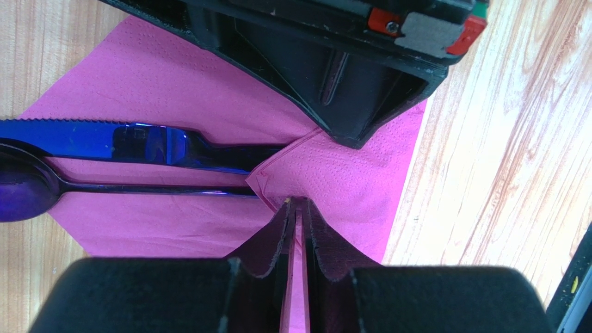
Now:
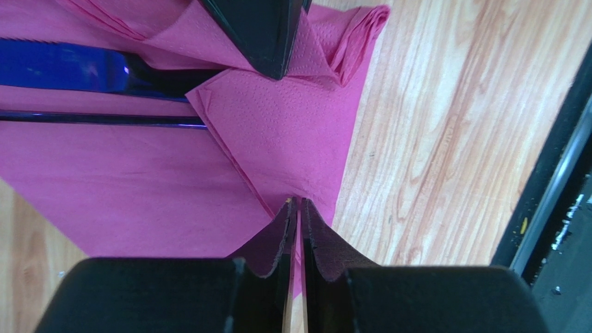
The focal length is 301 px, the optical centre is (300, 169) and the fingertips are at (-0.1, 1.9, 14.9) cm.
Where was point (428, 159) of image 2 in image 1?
[474, 223]
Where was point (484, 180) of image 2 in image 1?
[532, 243]
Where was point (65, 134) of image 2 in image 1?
[131, 201]
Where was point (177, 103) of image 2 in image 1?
[233, 175]
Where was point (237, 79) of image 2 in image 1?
[291, 161]
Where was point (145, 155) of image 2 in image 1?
[200, 219]
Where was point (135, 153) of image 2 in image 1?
[191, 218]
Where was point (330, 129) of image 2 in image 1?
[379, 201]
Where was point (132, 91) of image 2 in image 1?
[192, 164]
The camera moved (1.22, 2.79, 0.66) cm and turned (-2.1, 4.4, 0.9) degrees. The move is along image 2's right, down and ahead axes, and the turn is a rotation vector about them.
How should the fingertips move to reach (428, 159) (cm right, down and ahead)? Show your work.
In image 1: (474, 223)
Lens distortion: small
Corrected for the turn = (474, 223) rotated by (2.1, -4.4, -0.9) degrees = (444, 207)
Parallax in y = 207 - 159 = 48 px
Pixels from centre = 207 - 169 = 38 px
Depth = (focal length * move down - pixels from centre * move ahead) / parallax = (301 * 2.79 - 38 * 0.66) / 48 = (839.79 - 25.08) / 48 = 814.71 / 48 = 17.0 cm
Right of the camera = (x - centre x) * depth / focal length = (428 - 300) * 17.0 / 301 = 7.2 cm
Down from the camera = (y - centre y) * depth / focal length = (159 - 169) * 17.0 / 301 = -0.6 cm
Offset = (right, down, depth) - fingertips = (7.2, -0.6, 17.0) - (-0.1, 1.9, 14.9) = (7.3, -2.5, 2.1) cm
Between the fingers? no
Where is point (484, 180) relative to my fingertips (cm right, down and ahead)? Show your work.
In image 1: (532, 243)
Lens distortion: small
Corrected for the turn = (532, 243) rotated by (2.1, -4.4, -0.9) degrees = (497, 225)
Parallax in y = 225 - 180 = 45 px
Pixels from centre = 225 - 169 = 56 px
Depth = (focal length * move down - pixels from centre * move ahead) / parallax = (301 * 2.79 - 56 * 0.66) / 45 = (839.79 - 36.96) / 45 = 802.83 / 45 = 17.8 cm
Right of the camera = (x - centre x) * depth / focal length = (484 - 300) * 17.8 / 301 = 10.9 cm
Down from the camera = (y - centre y) * depth / focal length = (180 - 169) * 17.8 / 301 = 0.7 cm
Offset = (right, down, depth) - fingertips = (10.9, 0.7, 17.8) - (-0.1, 1.9, 14.9) = (11.0, -1.2, 2.9) cm
Between the fingers? no
